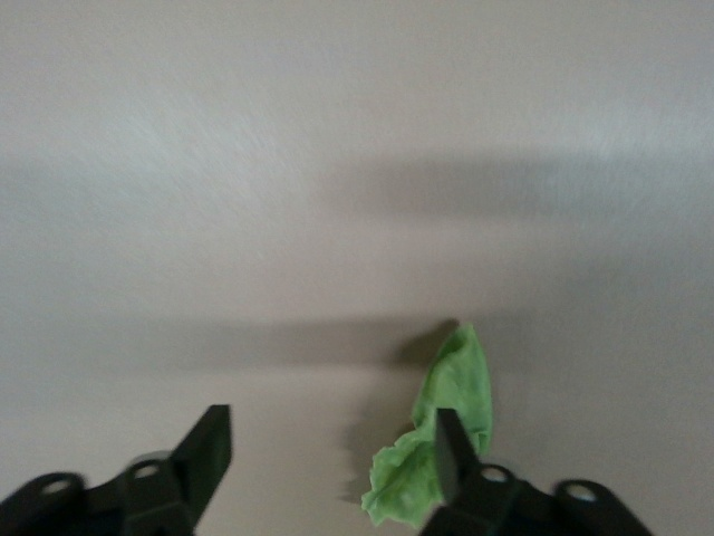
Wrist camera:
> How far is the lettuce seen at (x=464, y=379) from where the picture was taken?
approx. 21.1 centimeters
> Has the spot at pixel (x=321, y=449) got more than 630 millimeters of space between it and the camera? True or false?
false
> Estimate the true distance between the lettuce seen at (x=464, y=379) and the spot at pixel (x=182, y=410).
approx. 16.5 centimeters
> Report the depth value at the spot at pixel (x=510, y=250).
approx. 23.2 centimeters
